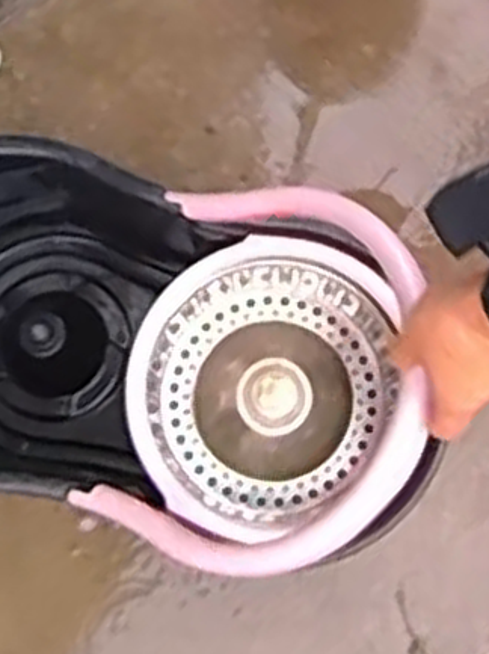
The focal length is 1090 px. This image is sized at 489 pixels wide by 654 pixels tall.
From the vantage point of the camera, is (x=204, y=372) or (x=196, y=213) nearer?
(x=196, y=213)

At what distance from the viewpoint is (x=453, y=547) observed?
957mm

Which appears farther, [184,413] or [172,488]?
[184,413]

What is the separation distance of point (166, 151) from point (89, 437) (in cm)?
26.9

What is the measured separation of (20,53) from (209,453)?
1.440ft

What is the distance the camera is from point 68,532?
952 millimetres

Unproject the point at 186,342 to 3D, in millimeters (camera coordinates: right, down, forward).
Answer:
(-47, 11, 893)

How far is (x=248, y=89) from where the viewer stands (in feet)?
3.358

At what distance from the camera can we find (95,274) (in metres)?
0.998

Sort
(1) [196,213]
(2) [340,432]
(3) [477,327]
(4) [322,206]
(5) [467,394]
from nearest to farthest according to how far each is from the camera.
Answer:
(3) [477,327]
(5) [467,394]
(4) [322,206]
(1) [196,213]
(2) [340,432]

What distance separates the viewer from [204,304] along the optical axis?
0.895 meters

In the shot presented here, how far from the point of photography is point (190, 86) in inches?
40.31

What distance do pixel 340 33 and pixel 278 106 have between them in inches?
3.66

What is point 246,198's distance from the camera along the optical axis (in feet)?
2.438

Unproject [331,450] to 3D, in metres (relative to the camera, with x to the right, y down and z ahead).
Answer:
(0.069, 0.097, 0.876)

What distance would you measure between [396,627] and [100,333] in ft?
1.182

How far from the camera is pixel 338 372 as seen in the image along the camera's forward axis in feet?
2.896

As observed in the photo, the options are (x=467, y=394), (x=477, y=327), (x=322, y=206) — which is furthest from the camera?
(x=322, y=206)

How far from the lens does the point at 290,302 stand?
89.9 centimetres

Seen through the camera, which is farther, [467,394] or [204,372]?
[204,372]

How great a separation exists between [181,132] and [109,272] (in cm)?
14.8

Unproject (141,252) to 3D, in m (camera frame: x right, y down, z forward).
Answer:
(-0.096, -0.069, 1.013)

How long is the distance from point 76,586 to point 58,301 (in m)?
0.246
